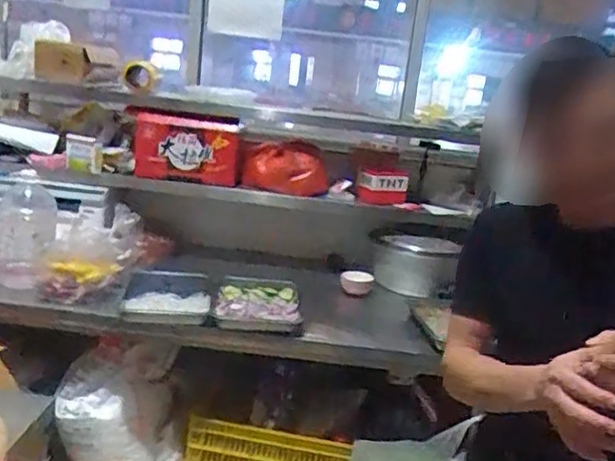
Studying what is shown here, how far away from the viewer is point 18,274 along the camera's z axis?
5.502 feet

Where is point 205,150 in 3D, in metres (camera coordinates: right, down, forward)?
(-0.328, -0.256, 2.009)

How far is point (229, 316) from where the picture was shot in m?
1.680

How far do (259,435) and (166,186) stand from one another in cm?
84.3

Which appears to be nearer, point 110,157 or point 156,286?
point 156,286

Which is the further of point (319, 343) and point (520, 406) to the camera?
point (319, 343)

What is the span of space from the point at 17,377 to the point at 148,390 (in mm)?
360

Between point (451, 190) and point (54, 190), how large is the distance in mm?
1391

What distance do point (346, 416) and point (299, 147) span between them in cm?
88.2

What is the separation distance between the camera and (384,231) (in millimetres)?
2122

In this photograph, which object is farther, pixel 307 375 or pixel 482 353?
pixel 307 375

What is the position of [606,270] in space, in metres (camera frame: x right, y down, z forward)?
(0.471, 0.062, 0.973)

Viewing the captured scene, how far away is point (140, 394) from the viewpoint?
186.2 centimetres

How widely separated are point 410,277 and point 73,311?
1089mm

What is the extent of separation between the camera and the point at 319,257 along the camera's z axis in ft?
7.200

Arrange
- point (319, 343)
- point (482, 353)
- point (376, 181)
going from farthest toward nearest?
point (376, 181), point (319, 343), point (482, 353)

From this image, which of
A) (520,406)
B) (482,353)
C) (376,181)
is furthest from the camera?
(376,181)

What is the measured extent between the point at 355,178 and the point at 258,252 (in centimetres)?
44.0

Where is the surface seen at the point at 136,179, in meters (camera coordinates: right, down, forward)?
(-0.566, -0.169, 2.077)

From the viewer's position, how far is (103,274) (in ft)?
5.894

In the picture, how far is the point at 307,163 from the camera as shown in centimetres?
204.2

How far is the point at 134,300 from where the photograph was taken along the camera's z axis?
5.386 feet

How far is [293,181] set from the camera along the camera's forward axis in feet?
6.739
